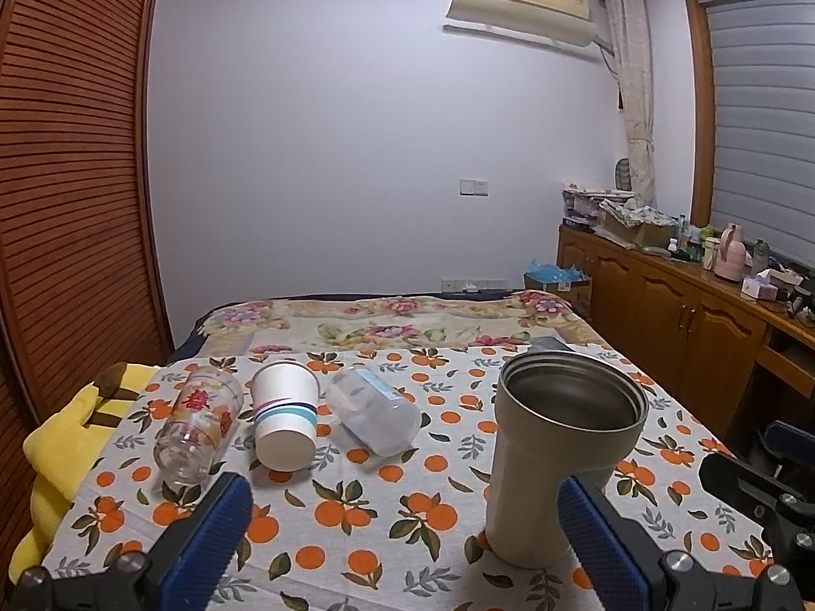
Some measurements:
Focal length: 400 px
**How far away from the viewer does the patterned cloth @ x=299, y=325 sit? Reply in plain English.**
Depth: 131 cm.

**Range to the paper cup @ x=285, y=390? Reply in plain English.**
The depth is 34 cm.

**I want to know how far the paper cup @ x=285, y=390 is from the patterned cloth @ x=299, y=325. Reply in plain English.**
approx 101 cm

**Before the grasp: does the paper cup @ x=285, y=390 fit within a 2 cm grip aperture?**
no

